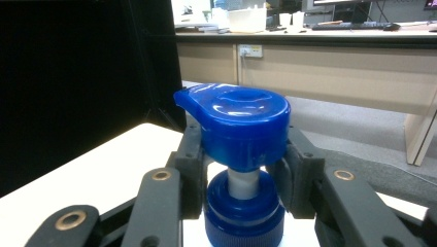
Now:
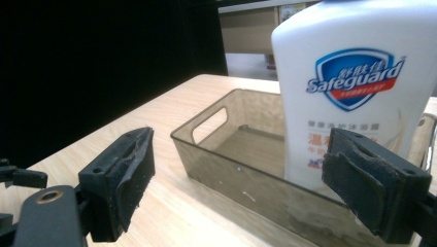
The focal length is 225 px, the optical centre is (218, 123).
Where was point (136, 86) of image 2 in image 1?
[81, 114]
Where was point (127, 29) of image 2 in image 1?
[74, 52]
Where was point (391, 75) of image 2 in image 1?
out of view
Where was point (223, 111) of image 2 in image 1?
hidden
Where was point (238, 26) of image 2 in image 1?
[198, 56]
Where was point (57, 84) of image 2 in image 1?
out of view
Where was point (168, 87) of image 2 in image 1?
[119, 115]
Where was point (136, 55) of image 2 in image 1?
[83, 80]
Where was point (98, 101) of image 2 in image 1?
[30, 129]
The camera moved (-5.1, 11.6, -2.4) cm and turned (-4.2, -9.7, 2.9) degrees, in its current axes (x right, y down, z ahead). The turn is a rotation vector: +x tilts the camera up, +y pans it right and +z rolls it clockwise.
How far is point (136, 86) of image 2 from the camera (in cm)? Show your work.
Same point in image 1: (81, 114)
Lens distortion: small
With the camera's turn undone = (81, 114) rotated by (4.2, 9.7, -2.9) degrees = (128, 104)
Shift in y = 104 - 86 = 18 px
Pixels from centre = 104 - 123 = -19 px
Depth = (focal length × move down - pixels from centre × move ahead) / shift = (225 × 11.6 - (-19) × (-2.4)) / 18 = (2610 - 45.6) / 18 = 2564.4 / 18 = 142.5 cm
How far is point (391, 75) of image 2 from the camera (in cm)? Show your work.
Same point in image 1: out of view, so can't triangulate
Depth ≈ 12.9 cm
